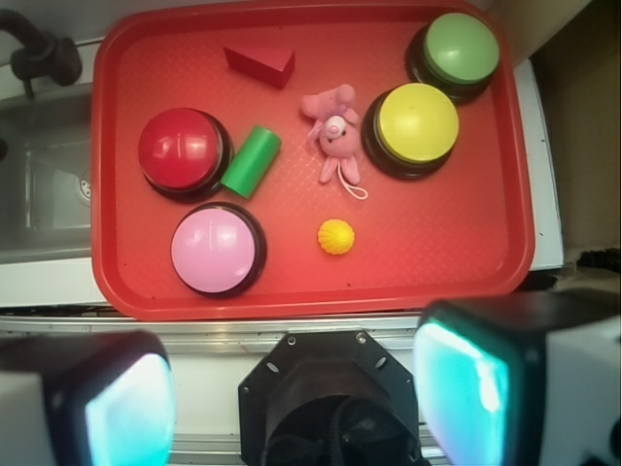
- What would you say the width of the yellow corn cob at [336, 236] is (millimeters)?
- 32 mm
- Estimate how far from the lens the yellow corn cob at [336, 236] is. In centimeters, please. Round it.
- 28 cm
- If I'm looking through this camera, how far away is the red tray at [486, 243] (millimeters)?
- 305 mm
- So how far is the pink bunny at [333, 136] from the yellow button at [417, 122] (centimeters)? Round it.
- 7 cm
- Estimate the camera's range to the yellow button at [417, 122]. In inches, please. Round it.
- 11 in
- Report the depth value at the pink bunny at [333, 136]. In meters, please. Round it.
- 0.28 m
